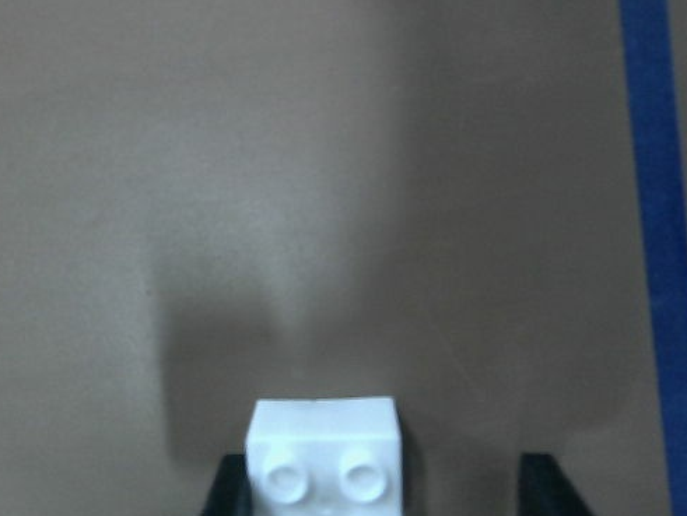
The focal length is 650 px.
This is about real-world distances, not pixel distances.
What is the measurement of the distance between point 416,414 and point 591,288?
5.0 cm

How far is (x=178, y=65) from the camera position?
13.9 centimetres

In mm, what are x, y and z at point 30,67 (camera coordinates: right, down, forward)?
(-68, -41, 139)

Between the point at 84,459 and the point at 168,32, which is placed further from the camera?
the point at 84,459

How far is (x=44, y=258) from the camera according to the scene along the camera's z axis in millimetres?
148

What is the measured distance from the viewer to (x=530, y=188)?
0.143 m

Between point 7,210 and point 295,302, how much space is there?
0.068 m

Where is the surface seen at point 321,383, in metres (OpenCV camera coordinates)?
(-0.005, 0.030, 0.154)

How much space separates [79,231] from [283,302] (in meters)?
0.049

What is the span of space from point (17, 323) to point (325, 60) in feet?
0.306

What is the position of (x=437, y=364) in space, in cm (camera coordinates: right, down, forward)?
(2.2, 2.5, 15.2)

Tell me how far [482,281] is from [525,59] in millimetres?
50

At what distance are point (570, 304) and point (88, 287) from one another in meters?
0.111

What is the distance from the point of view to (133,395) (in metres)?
0.155

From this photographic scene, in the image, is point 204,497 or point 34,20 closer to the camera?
point 34,20

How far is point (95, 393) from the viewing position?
15.5 centimetres

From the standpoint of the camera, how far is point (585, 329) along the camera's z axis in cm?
15.0

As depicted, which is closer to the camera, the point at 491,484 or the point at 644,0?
the point at 644,0

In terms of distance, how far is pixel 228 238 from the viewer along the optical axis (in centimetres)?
14.7

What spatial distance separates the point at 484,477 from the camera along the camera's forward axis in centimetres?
15.8

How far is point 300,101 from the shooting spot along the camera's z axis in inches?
5.51
